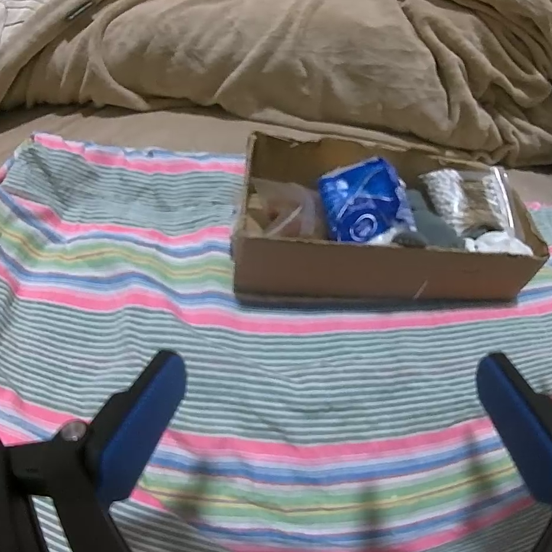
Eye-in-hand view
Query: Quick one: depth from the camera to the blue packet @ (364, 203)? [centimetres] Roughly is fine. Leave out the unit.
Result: 26
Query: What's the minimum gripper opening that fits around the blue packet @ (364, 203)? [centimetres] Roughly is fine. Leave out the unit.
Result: 6
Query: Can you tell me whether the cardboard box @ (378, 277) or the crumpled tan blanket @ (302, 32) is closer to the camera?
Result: cardboard box
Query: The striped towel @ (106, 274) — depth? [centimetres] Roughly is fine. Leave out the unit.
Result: 25
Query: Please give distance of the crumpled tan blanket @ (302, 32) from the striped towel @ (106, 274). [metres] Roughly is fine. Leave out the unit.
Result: 0.39
